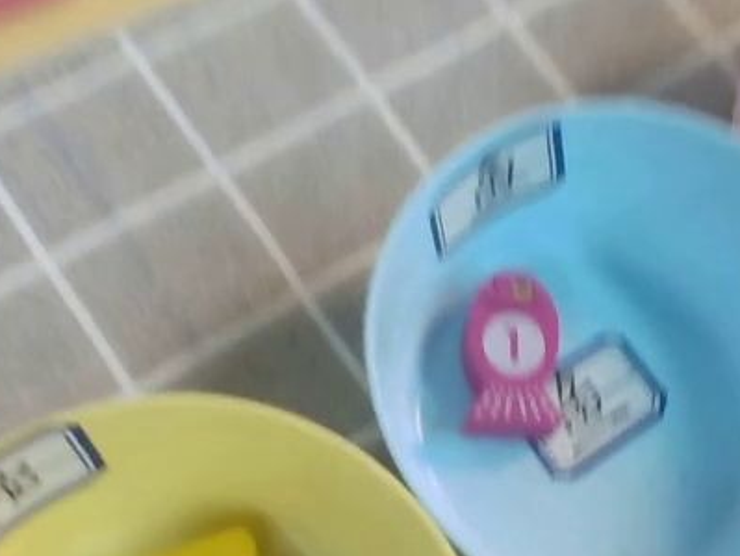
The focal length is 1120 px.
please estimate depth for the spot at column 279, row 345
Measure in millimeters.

~290 mm

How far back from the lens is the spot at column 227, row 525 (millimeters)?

~255 mm

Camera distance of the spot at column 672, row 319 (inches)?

~11.7 in

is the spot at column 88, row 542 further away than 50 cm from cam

no

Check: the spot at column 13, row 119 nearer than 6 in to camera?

no

